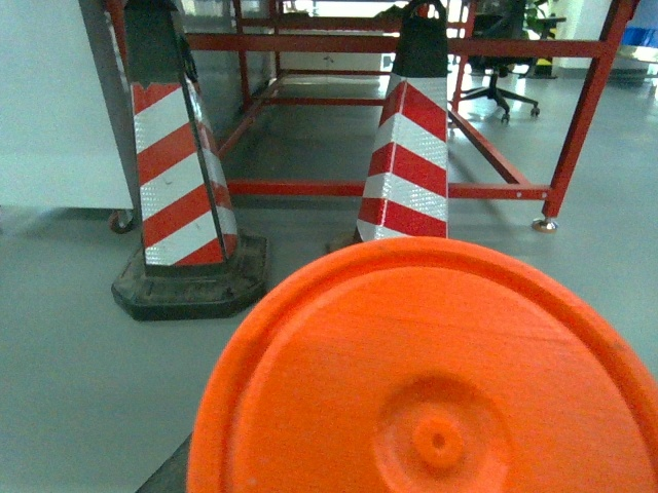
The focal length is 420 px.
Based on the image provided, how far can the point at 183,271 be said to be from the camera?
99.2cm

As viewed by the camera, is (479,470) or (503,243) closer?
(479,470)

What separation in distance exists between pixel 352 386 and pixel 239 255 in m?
1.063

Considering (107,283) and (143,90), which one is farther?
(107,283)

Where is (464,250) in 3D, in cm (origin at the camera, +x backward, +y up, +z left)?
(-8.1, 0.1, -2.5)

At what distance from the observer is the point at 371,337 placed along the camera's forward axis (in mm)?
79

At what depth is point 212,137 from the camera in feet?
3.215

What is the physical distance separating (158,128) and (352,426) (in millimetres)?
920

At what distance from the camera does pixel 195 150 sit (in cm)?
88.6

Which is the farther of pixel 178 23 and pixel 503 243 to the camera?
pixel 503 243

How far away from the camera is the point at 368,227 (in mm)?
1068

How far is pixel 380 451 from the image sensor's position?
0.239ft

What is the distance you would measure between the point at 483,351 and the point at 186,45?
95.5 cm

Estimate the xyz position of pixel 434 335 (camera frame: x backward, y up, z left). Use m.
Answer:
(-0.078, -0.015, -0.018)

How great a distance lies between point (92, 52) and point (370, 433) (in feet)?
4.289

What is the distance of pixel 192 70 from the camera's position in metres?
0.884

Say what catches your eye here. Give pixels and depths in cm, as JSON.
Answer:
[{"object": "ridged orange plastic disc", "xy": [431, 380], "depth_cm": 7.5}]

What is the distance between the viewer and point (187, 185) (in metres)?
0.912
